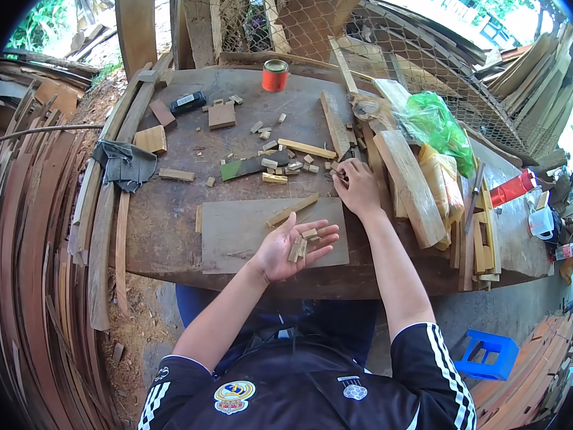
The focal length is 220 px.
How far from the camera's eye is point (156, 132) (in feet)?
1.59

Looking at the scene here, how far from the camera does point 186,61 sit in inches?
40.93

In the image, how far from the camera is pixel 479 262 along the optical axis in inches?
17.63

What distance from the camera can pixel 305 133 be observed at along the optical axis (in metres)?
0.57

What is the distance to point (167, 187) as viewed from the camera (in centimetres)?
48.3

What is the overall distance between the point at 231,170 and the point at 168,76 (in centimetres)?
46.5

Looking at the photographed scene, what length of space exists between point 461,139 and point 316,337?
2.577 feet

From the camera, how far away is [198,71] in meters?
0.61

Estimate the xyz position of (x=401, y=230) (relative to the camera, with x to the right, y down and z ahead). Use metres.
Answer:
(0.300, 0.038, 0.522)

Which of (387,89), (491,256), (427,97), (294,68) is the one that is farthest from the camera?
(294,68)

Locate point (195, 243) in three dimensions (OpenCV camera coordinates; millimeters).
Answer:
(-199, 61, 452)

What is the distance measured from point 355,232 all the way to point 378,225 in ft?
0.21

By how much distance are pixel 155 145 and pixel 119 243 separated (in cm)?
26.1

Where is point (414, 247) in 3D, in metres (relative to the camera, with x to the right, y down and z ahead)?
(0.342, 0.086, 0.515)

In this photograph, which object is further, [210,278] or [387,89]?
[387,89]

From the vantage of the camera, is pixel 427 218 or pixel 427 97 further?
pixel 427 97

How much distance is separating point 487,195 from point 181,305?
1.13m

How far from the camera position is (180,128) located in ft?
1.74

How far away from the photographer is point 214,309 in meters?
0.34

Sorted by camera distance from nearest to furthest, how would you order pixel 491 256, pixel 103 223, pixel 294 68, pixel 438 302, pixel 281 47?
pixel 103 223 → pixel 491 256 → pixel 294 68 → pixel 438 302 → pixel 281 47

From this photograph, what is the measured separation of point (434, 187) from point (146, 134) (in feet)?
2.58

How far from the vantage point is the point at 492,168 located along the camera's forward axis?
2.319 feet

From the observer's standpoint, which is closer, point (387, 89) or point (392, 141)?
point (392, 141)
